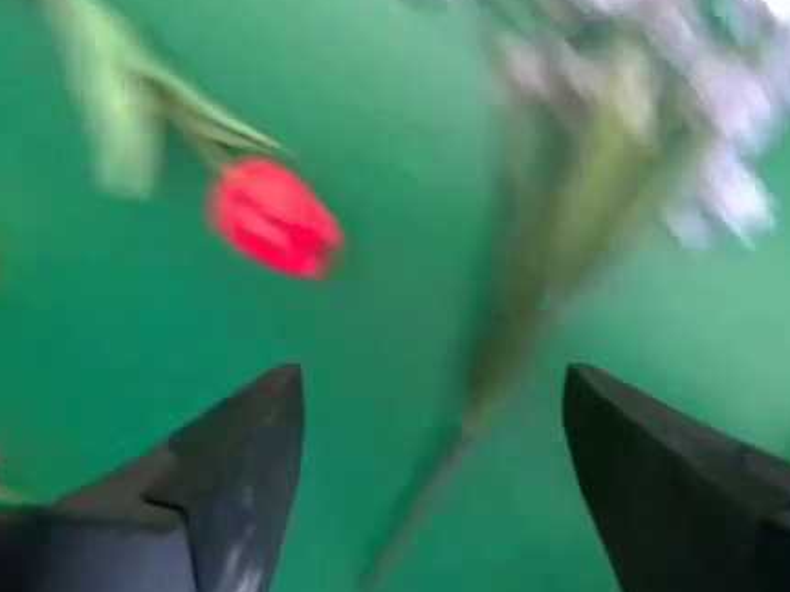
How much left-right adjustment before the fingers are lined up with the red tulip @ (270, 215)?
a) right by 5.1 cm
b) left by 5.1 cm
b
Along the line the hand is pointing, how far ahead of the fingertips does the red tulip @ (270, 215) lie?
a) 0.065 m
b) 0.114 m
b
